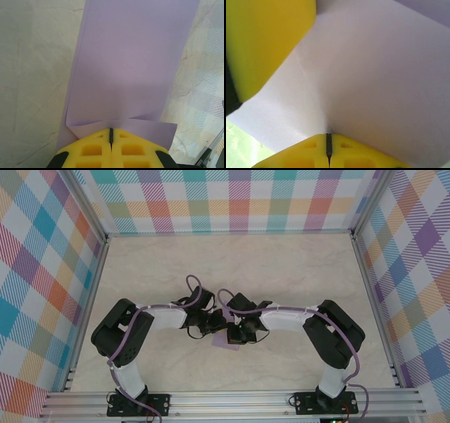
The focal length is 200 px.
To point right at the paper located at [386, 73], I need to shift 19 mm right and 40 mm up.
